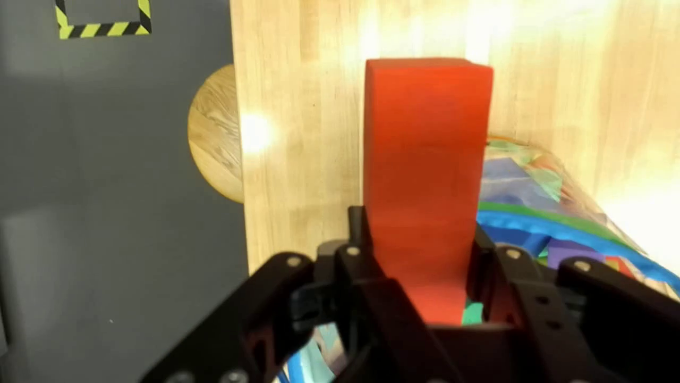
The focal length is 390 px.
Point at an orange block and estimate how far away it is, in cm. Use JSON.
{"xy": [428, 93], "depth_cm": 11.9}
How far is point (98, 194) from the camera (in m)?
1.81
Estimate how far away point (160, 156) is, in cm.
168.7
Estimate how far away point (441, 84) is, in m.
0.12
